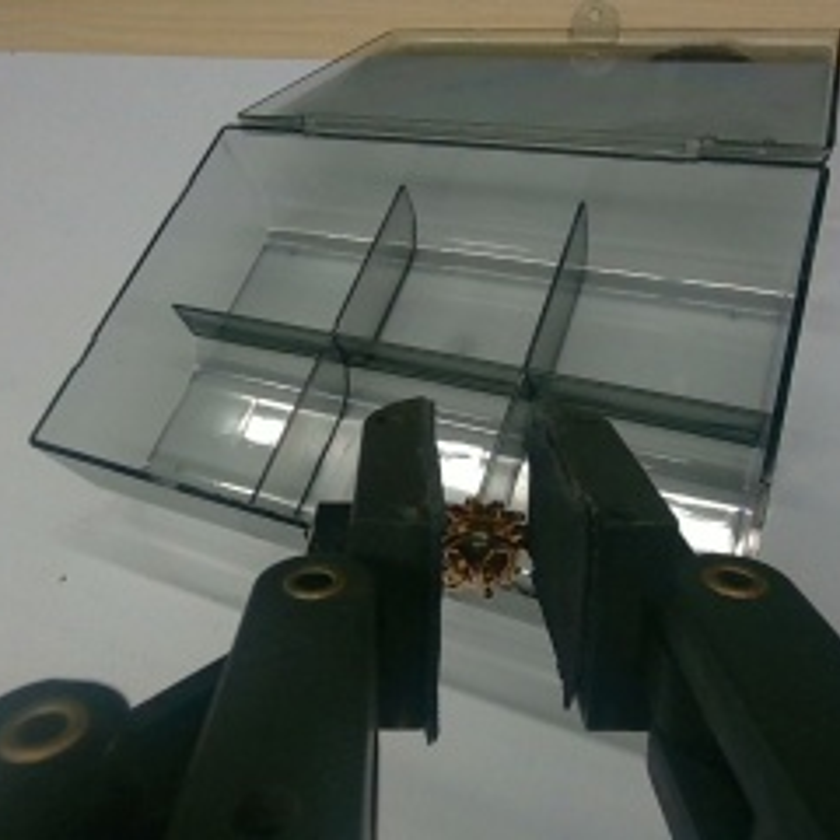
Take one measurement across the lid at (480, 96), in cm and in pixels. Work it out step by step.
Actual size ~ 18.9 cm
Edges: (274, 96), (834, 96)
Size in pixels = 834 - 274 = 560 px
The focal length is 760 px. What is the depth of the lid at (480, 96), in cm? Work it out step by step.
Depth = focal length * actual size / size in pixels = 760 * 18.9 / 560 = 25.6 cm
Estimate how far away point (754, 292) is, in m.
0.219
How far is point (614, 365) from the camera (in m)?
0.220
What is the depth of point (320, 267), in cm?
27.1
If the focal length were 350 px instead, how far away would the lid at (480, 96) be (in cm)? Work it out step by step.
Depth = focal length * actual size / size in pixels = 350 * 18.9 / 560 = 11.8 cm
